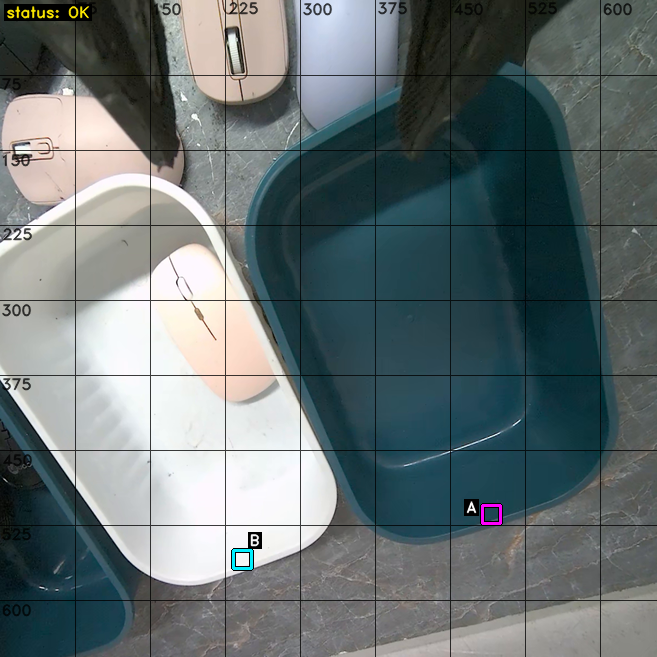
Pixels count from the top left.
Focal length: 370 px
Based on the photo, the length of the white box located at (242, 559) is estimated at 25 centimeters.
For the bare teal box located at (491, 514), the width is 17 centimeters.
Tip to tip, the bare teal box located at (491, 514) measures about 24 centimeters.
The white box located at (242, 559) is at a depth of 26 centimeters.
